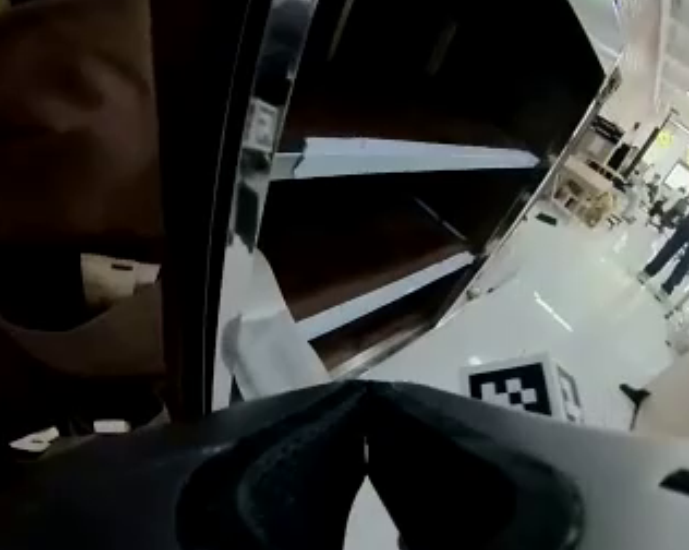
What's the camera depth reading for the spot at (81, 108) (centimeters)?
9.6 centimeters
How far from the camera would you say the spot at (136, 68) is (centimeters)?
10.4 centimeters
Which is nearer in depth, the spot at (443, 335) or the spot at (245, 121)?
the spot at (245, 121)
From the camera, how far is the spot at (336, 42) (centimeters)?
57.7 centimeters
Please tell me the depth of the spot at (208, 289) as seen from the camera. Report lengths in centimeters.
26.0 centimeters
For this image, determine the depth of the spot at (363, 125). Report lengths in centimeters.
33.5 centimeters
